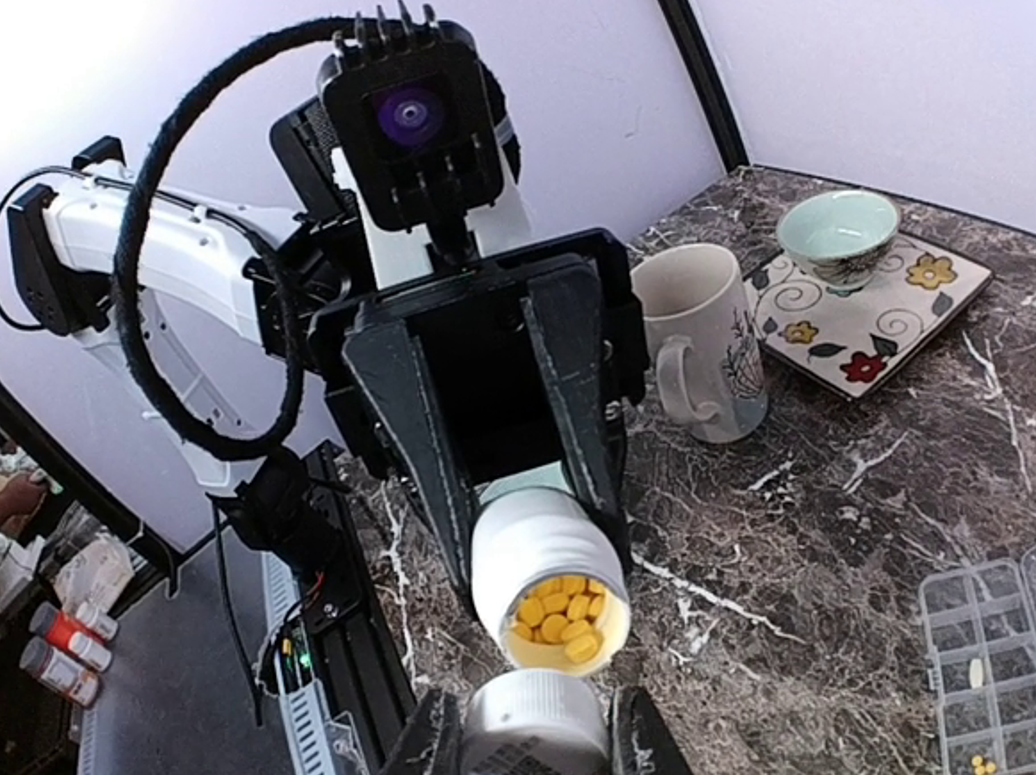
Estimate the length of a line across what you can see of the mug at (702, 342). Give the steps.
Actual size ≈ 15.6 cm
Edges: (679, 248), (727, 442)
Apparent size = sqrt((727 - 679)^2 + (442 - 248)^2) = 200 px
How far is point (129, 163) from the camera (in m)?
0.530
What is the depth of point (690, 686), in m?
0.346
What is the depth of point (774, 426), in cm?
46.1
